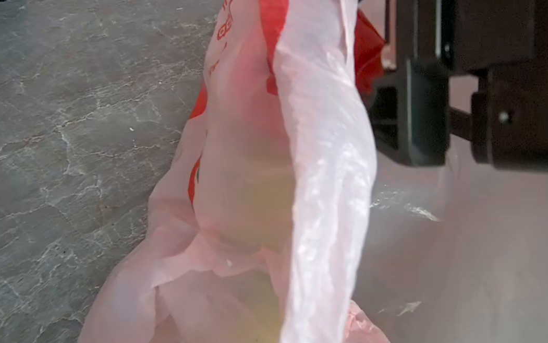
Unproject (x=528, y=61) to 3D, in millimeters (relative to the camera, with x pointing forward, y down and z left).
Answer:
(62, -20, -49)

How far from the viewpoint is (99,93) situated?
0.325 meters

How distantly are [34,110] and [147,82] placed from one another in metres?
0.088

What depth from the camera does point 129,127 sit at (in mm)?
311

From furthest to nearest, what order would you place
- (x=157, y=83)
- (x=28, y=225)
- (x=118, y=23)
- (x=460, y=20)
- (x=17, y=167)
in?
1. (x=118, y=23)
2. (x=157, y=83)
3. (x=17, y=167)
4. (x=28, y=225)
5. (x=460, y=20)

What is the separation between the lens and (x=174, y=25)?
15.00 inches

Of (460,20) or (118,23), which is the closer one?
(460,20)

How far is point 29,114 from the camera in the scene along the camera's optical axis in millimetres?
308

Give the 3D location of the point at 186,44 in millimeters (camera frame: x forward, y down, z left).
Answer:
(370, -123, 88)

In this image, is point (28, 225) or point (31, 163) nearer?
point (28, 225)

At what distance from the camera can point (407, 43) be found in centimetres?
8.8

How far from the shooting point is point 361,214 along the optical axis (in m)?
0.091

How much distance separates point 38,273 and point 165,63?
0.194m

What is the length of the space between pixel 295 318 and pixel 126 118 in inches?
11.01

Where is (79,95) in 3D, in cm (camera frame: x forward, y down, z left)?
(32.2, -6.2, 16.4)

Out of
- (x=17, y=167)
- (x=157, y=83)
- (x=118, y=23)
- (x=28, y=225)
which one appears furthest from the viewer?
(x=118, y=23)

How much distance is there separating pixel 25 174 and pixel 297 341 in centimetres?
27.8

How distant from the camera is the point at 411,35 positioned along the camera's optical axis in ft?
0.284

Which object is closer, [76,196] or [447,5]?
[447,5]

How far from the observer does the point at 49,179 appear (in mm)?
281

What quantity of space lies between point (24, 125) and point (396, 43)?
1.013ft

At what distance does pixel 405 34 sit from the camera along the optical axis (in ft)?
0.288

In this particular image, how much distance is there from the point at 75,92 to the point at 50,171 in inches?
2.94
